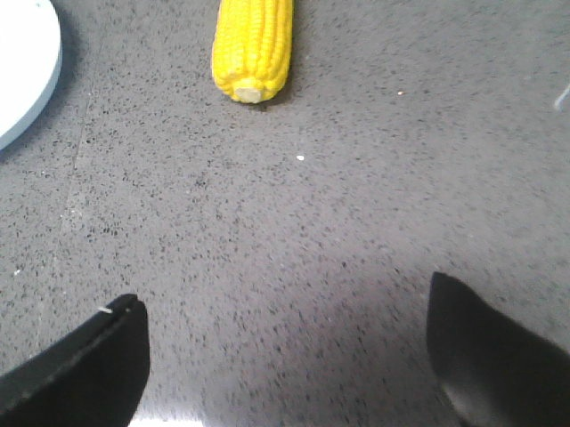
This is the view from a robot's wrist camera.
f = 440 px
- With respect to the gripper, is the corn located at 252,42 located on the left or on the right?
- To center on the corn located at 252,42, the arm must translate left.
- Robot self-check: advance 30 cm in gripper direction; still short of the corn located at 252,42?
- No
